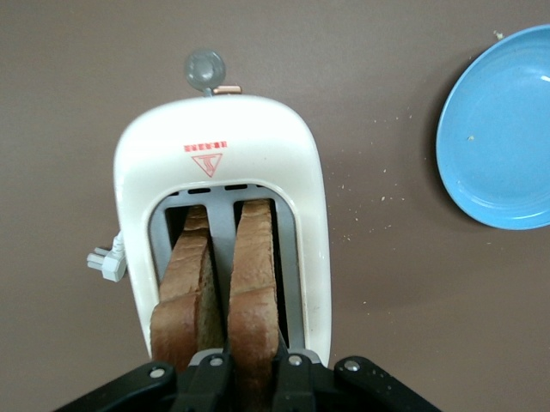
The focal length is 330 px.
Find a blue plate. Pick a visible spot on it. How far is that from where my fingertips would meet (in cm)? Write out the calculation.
Where the fingertips would meet: at (257, 335), depth ≈ 16.4 cm
Blue plate: at (493, 130), depth ≈ 34.4 cm
Ahead = object depth − fingertip depth = 34.4 − 16.4 = 18.0 cm
Right of the fingertips ≈ 23.5 cm
Down from the fingertips ≈ -14.5 cm
Total distance = √(ahead² + right² + down²) = √(18.0² + 23.5² + (-14.5)²) = 33.0 cm
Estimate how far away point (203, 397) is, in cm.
9.1
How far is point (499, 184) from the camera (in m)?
0.358
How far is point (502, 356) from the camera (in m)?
0.424
